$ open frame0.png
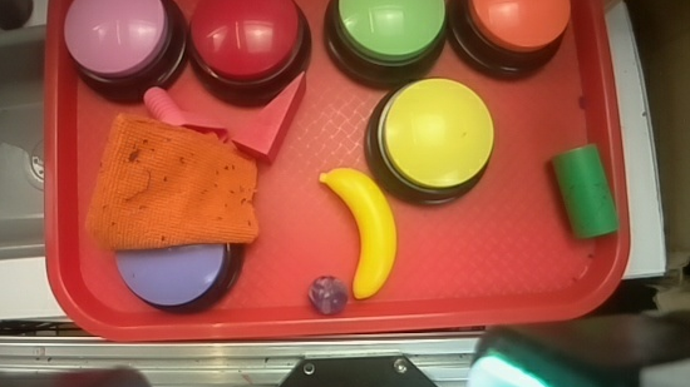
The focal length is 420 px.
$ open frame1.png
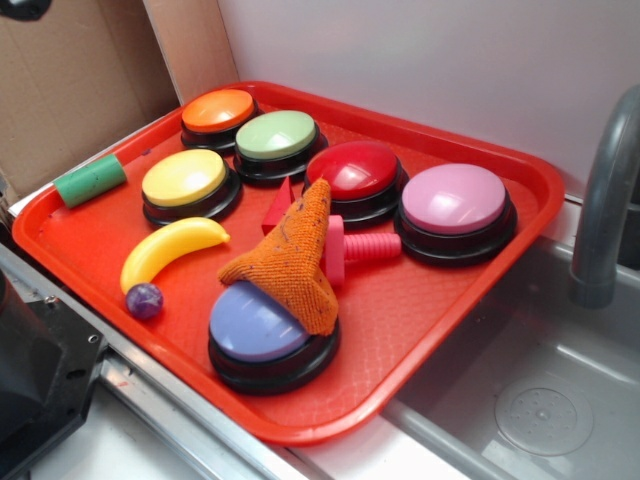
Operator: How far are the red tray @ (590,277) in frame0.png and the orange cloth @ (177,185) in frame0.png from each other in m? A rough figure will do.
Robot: 0.29 metres
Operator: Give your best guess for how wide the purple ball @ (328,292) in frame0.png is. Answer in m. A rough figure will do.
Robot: 0.03 metres
